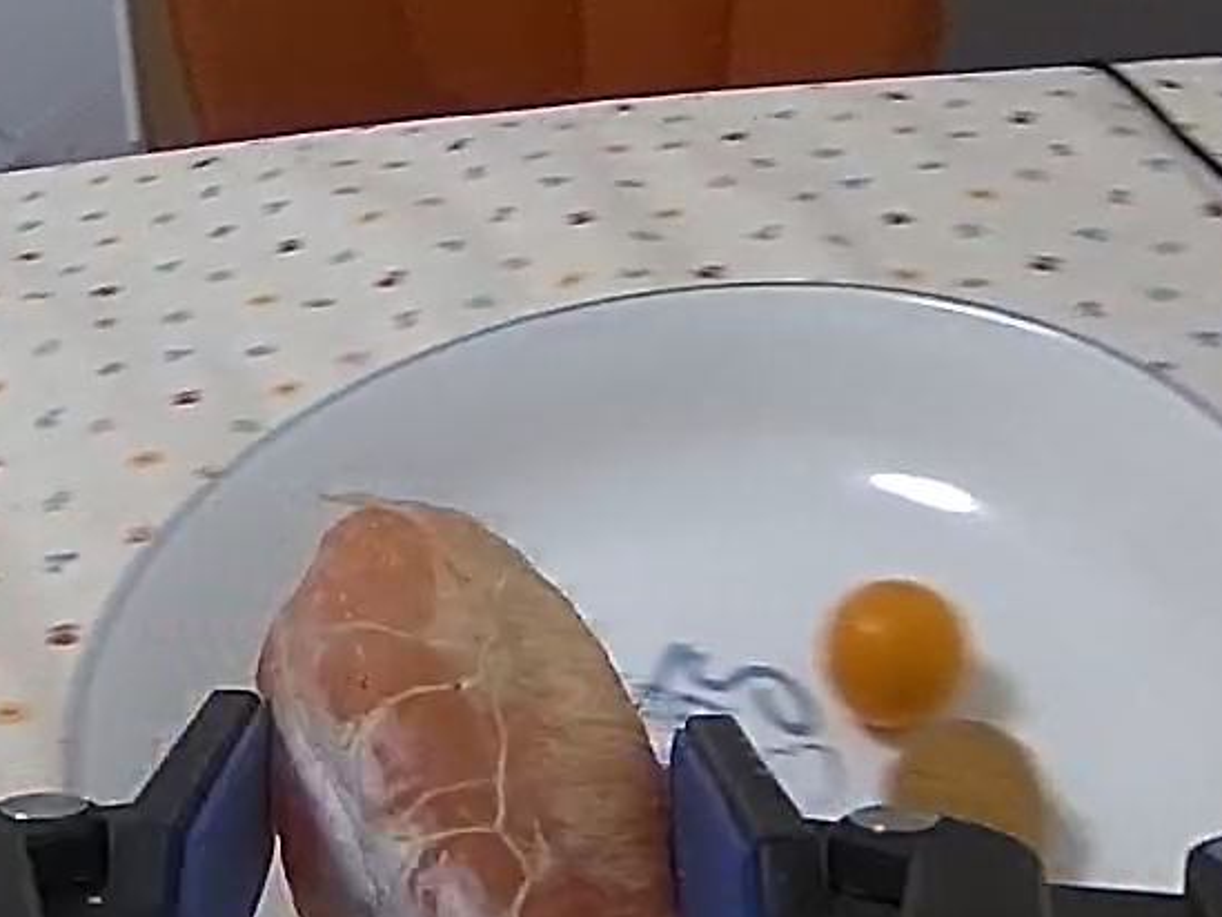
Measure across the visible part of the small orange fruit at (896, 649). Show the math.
Real size ≈ 2.4 cm
Edges: (830, 683), (960, 618)
Size in the image = √((960 - 830)² + (683 - 618)²) = 145 px
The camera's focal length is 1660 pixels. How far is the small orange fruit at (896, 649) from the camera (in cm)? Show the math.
Distance from the camera = focal length · real size / size in the image = 1660 · 2.4 / 145 = 27.5 cm
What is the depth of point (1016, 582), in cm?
29.2
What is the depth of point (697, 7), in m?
0.98
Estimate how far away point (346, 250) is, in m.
0.48
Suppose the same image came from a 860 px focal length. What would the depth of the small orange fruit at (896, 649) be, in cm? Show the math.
Distance from the camera = focal length · real size / size in the image = 860 · 2.4 / 145 = 14.2 cm
